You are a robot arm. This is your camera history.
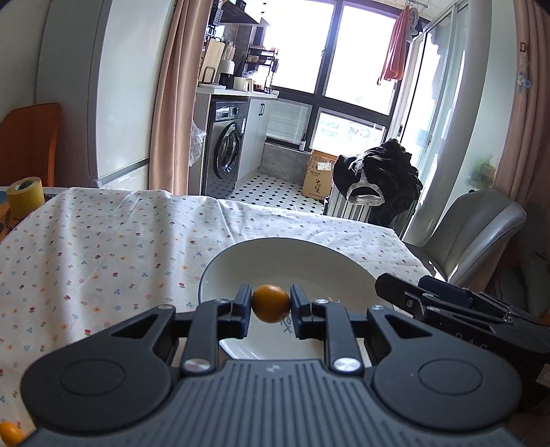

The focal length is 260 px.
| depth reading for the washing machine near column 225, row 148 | 176.9 cm |
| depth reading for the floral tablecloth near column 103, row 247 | 29.3 cm |
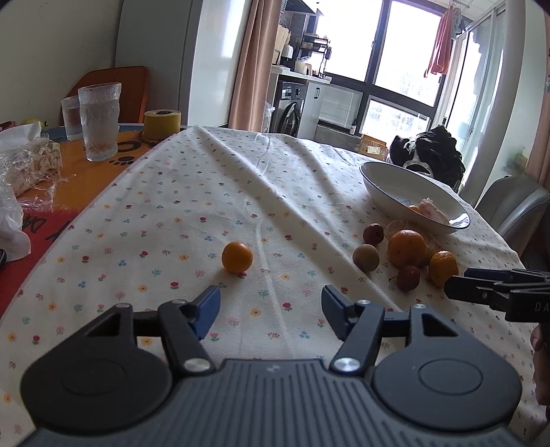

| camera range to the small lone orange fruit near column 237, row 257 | 20.3 cm |
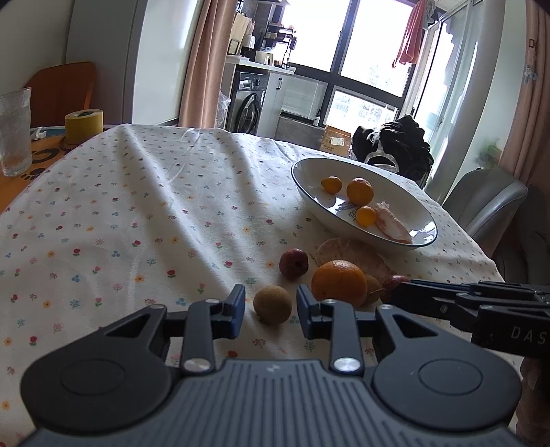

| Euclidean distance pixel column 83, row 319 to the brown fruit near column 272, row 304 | 13.5 cm |
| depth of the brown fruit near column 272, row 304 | 16.8 cm |
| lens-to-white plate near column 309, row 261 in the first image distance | 32.5 cm |
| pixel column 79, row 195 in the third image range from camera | 23.0 cm |
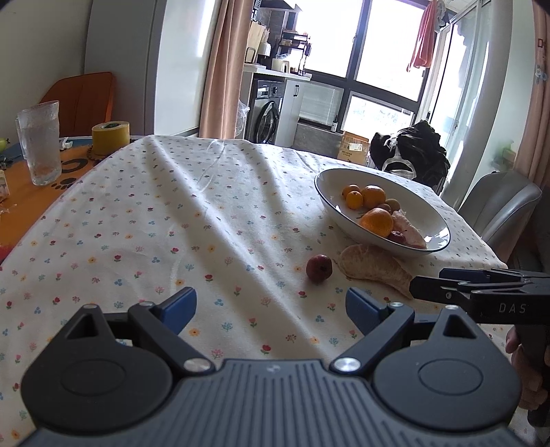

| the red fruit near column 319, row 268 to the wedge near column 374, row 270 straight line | 6.4 cm |
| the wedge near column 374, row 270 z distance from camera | 24.5 cm |
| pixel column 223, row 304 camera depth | 19.6 cm |
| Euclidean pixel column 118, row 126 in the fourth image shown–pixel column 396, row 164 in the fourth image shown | 122.0 cm |
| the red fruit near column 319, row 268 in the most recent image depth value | 22.8 cm |
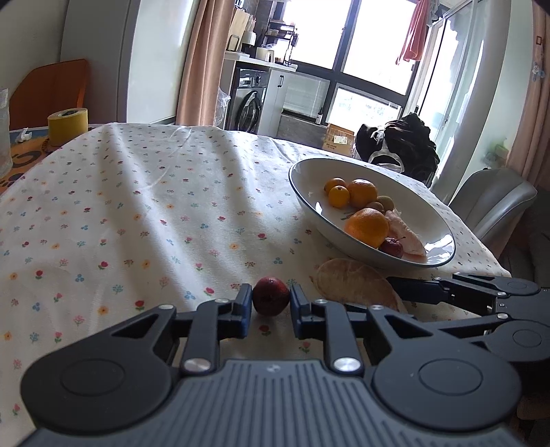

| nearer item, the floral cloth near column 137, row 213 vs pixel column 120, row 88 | The floral cloth near column 137, row 213 |
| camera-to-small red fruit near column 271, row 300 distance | 14.4 cm |
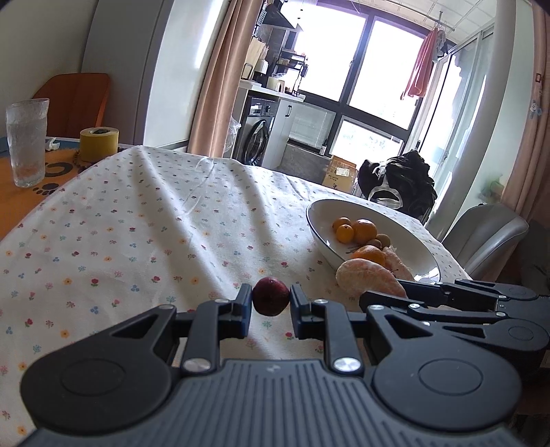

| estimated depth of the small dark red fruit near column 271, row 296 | 14.0 cm |
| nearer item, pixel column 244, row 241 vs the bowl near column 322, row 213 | Pixel column 244, row 241 |
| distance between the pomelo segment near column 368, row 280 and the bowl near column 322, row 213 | 18.4 cm |
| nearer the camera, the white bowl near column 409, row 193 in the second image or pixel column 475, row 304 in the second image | Pixel column 475, row 304 in the second image |
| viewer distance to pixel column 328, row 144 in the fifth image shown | 238.4 cm |
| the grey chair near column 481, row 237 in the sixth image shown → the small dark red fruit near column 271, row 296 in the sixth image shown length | 126.3 cm |
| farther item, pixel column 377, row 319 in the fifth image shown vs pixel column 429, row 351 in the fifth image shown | Pixel column 377, row 319 in the fifth image shown |
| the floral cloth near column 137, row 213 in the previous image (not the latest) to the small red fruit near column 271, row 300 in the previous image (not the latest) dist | 13.9 cm |
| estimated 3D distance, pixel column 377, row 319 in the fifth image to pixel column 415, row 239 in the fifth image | 19.7 cm |
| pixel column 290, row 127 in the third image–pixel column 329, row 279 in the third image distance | 282.4 cm |
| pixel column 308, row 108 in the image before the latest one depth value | 265.6 cm |
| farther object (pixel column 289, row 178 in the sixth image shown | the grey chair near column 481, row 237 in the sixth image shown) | The grey chair near column 481, row 237 in the sixth image shown |
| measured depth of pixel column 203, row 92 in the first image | 133.4 cm |
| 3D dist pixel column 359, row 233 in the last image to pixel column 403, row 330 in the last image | 28.5 cm |
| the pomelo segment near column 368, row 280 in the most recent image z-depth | 19.4 cm |
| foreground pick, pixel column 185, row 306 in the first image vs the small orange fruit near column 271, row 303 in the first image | The small orange fruit near column 271, row 303 in the first image |
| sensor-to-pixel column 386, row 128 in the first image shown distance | 237.5 cm |
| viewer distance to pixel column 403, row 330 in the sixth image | 7.9 cm |
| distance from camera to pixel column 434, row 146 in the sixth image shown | 163.5 cm |
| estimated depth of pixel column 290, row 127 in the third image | 273.6 cm |
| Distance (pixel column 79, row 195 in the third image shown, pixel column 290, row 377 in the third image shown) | 29.5 cm |
